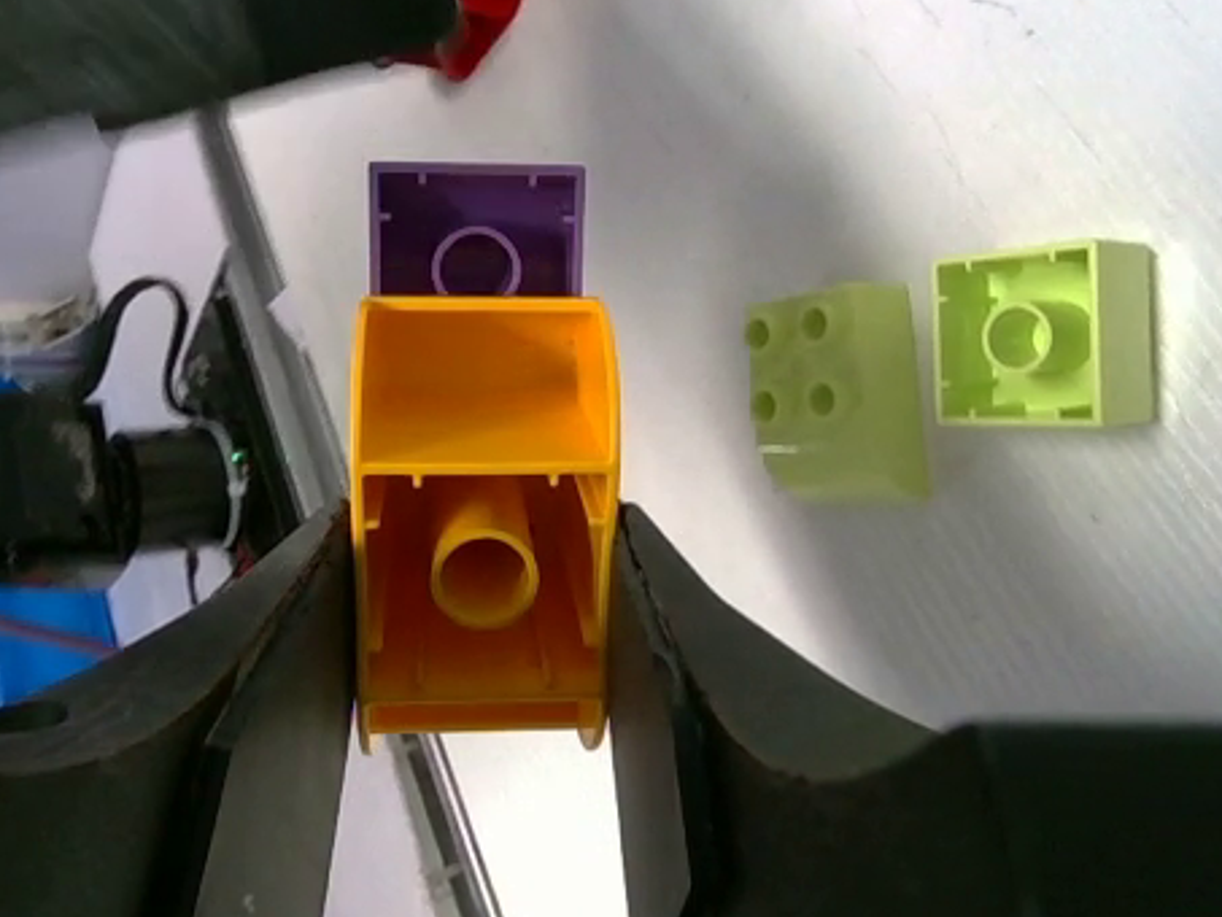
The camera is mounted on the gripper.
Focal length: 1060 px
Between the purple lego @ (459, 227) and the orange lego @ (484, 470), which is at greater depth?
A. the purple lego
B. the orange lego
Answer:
A
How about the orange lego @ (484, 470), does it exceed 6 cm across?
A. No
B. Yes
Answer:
A
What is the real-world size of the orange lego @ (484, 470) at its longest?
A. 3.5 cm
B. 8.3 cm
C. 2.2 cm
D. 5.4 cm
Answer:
D
